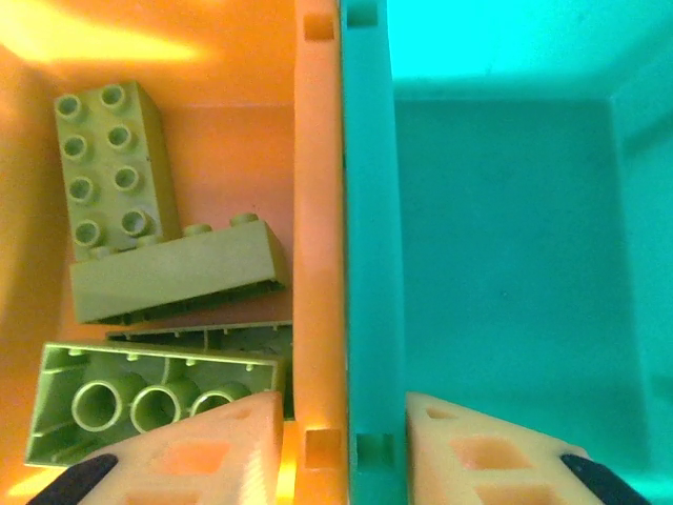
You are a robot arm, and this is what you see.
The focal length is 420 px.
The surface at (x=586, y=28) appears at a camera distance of 13.1 cm.
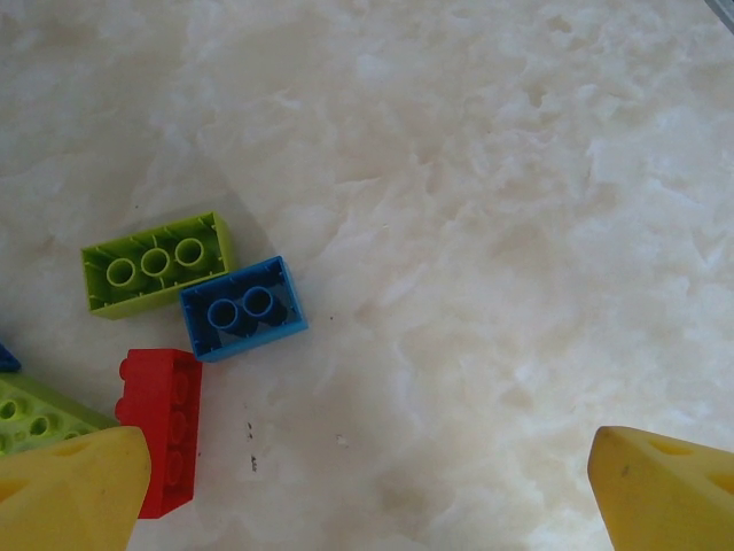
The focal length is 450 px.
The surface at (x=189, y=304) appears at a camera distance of 19.8 cm.
